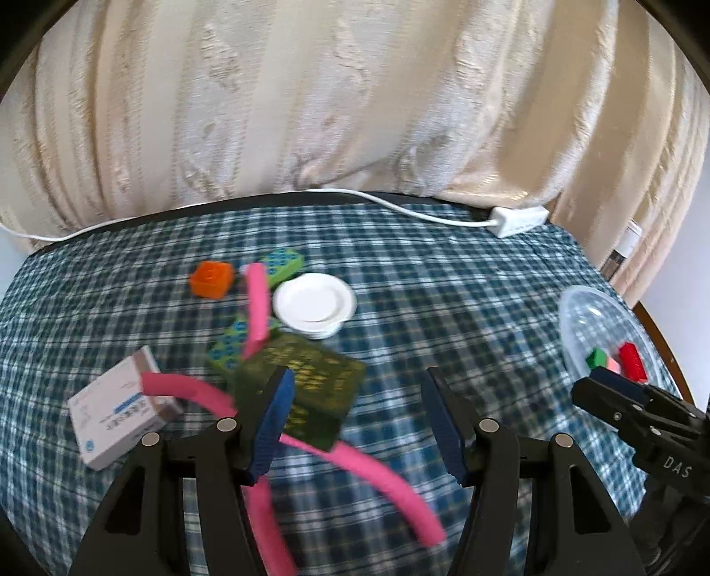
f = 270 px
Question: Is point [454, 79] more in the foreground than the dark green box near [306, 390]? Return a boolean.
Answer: False

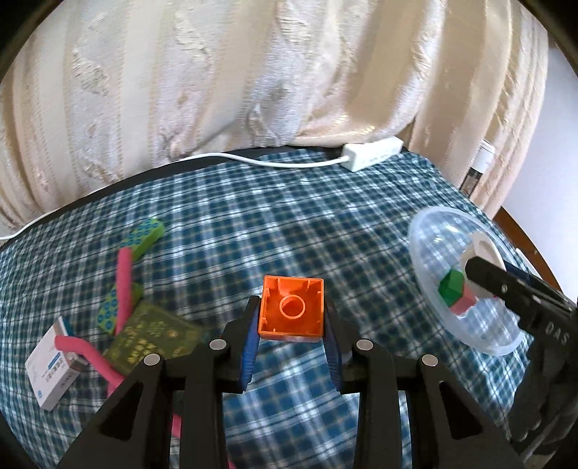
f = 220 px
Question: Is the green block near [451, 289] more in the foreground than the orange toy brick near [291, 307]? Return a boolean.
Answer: False

